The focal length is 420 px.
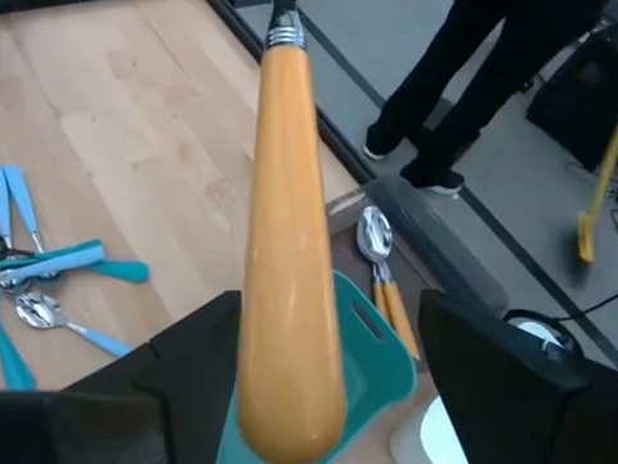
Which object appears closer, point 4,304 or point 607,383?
point 607,383

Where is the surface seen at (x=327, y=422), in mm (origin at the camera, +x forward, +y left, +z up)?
(68, -3, -31)

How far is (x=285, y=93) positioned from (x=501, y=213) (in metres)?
2.00

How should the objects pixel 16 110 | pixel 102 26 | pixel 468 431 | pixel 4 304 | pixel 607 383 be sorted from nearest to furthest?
pixel 607 383, pixel 468 431, pixel 4 304, pixel 16 110, pixel 102 26

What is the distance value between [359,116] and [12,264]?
1.76 meters

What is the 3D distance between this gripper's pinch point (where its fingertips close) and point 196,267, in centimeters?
36.5

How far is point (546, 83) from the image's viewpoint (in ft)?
7.41

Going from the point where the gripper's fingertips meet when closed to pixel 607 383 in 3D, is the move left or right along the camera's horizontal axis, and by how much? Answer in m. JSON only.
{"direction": "right", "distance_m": 0.038}

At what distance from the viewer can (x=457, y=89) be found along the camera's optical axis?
7.605ft

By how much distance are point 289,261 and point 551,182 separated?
7.795ft

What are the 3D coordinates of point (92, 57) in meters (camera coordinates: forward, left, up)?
(0.560, 0.299, 0.240)

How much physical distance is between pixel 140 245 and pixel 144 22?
1.265ft

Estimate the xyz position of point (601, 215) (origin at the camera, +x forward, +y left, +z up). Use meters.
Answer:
(2.086, -1.419, 0.077)

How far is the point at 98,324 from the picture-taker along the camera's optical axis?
1.287 ft

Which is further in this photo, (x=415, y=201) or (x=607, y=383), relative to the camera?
(x=415, y=201)

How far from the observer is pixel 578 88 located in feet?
6.92

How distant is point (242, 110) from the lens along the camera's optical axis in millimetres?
589

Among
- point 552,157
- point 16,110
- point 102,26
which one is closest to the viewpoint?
point 16,110

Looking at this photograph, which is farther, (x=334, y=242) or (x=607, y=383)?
(x=334, y=242)

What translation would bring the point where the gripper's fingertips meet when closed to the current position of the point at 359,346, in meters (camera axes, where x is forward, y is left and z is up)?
(0.320, -0.046, -0.097)

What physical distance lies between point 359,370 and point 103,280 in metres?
0.28

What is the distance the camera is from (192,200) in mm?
491

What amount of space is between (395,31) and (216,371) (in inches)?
106.04

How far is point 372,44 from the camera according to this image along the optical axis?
7.598 feet

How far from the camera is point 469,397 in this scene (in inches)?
3.29

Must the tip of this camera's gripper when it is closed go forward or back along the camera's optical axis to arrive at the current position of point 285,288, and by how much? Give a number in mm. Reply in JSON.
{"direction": "back", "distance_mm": 33}

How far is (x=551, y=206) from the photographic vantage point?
2.02 metres
